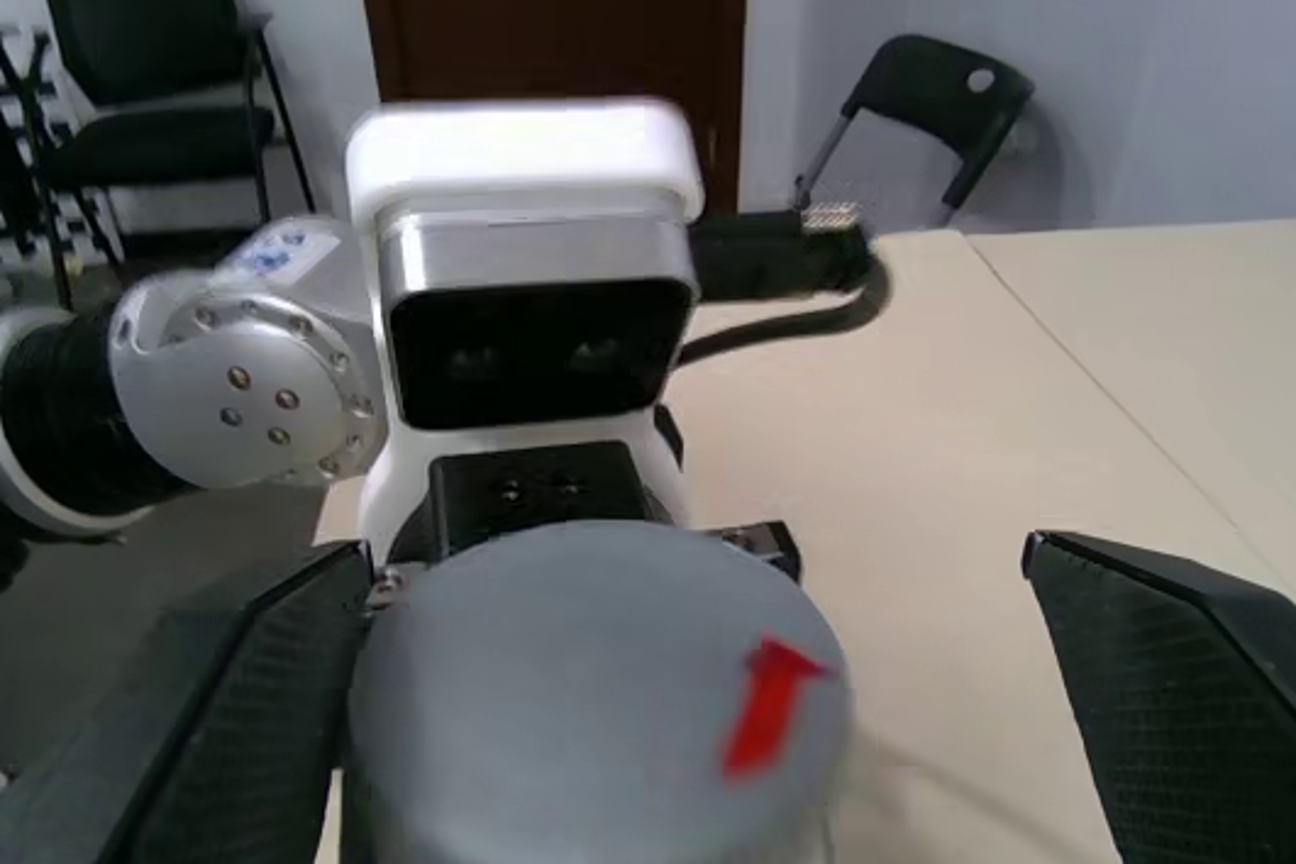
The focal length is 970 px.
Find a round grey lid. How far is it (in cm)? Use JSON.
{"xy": [572, 730], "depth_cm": 8.4}
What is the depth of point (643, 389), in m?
0.153
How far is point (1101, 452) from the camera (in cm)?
47.7
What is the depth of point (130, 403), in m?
0.238
